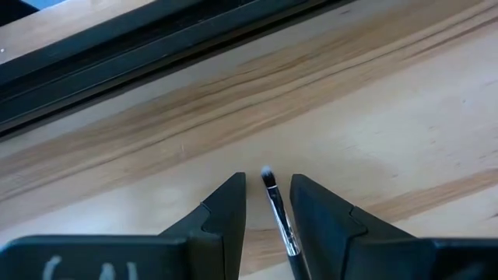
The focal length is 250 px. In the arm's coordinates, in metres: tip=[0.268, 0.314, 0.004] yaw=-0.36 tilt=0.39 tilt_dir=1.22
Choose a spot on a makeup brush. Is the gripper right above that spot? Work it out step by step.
Makeup brush: pixel (278, 211)
Going straight down, the gripper lands at: (274, 186)
Error right in the picture ≈ 0.000 m
Error up in the picture ≈ -0.009 m
Picture right, in the arm's axes = (cos(yaw), sin(yaw)) = (cos(-0.36), sin(-0.36)) = (0.936, -0.352)
Picture up, in the arm's axes = (-sin(yaw), cos(yaw)) = (0.352, 0.936)
Move = error right * picture right + error up * picture up = 0.000 * (0.936, -0.352) + (-0.009) * (0.352, 0.936) = (-0.003, -0.008) m
New position = tip + move = (0.268, 0.314) + (-0.003, -0.008) = (0.265, 0.306) m
Distance to move = sqrt((-0.003)^2 + (-0.008)^2) = 0.009 m
Lined up (within 0.02 m)? 0.009 < 0.02, so yes
